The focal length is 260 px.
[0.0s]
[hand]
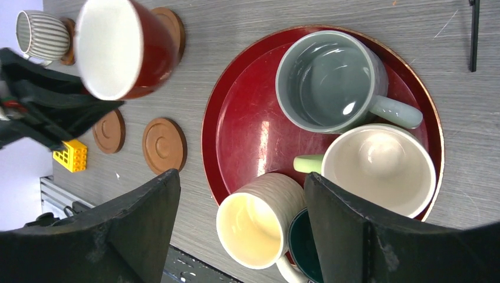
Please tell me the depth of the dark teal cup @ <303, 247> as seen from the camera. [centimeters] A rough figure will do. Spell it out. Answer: Twenty-seven centimetres
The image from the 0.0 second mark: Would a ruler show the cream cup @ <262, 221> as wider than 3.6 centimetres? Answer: Yes
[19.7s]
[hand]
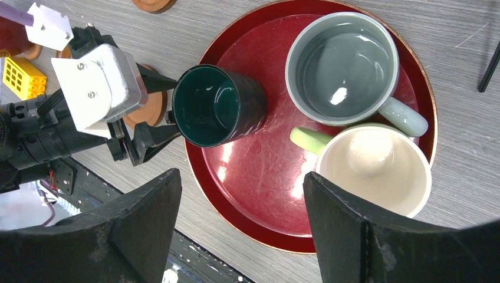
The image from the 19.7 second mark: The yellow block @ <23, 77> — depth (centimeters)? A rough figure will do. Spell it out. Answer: Fifty-three centimetres
